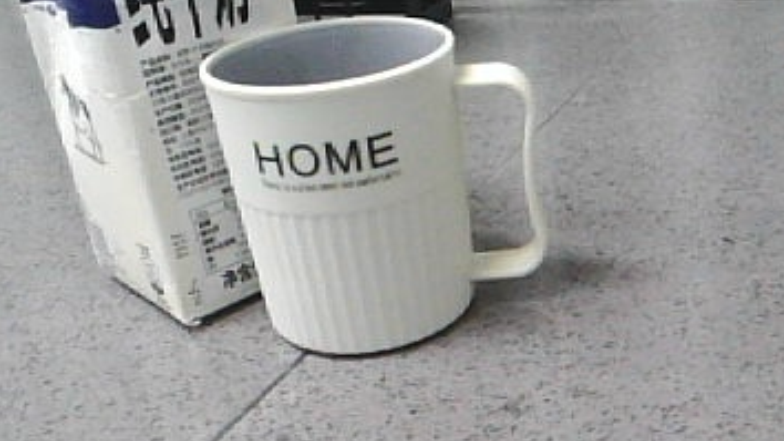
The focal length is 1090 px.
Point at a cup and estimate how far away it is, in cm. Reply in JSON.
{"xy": [335, 109], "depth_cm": 32.5}
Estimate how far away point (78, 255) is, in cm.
46.8
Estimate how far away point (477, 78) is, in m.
0.362
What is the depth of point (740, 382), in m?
0.341
